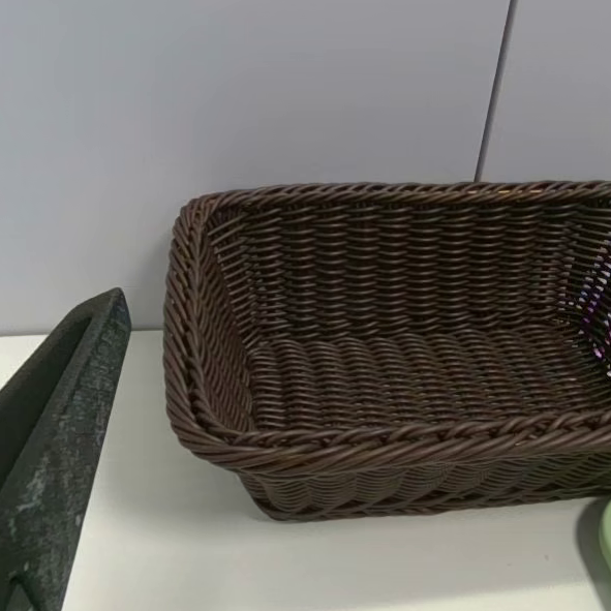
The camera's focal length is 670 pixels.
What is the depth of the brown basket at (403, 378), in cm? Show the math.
True size ≈ 19.0 cm
Opposite edges: (483, 183), (503, 503)
Apparent size = √((503 − 483)² + (503 − 183)²) = 321 px
Depth = focal length × true size ÷ apparent size = 670 × 19.0 ÷ 321 = 39.7 cm
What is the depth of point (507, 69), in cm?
37.5
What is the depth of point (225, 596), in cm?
31.9
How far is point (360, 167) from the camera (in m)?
0.404
